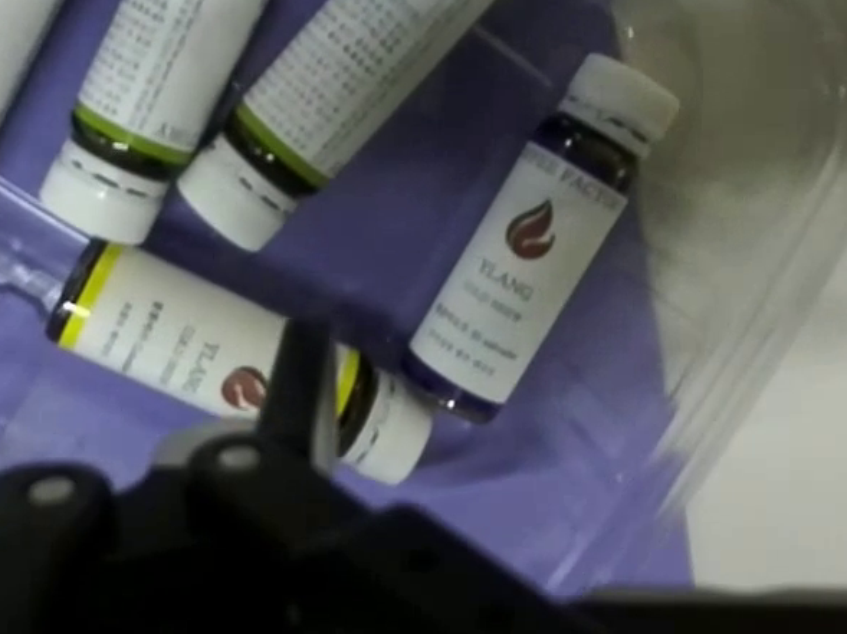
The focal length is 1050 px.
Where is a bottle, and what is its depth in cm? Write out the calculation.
Location: (524, 246)
Opposite edges: (439, 403), (637, 72)
Apparent size = √((637 - 439)² + (403 - 72)²) = 386 px
Physical size ≈ 7.9 cm
Distance from the camera = focal length × physical size / apparent size = 1050 × 7.9 / 386 = 21.5 cm
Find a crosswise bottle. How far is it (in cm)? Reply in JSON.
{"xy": [176, 338], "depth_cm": 20.5}
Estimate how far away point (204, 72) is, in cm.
19.7
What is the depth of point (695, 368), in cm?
25.0
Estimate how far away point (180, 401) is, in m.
0.21
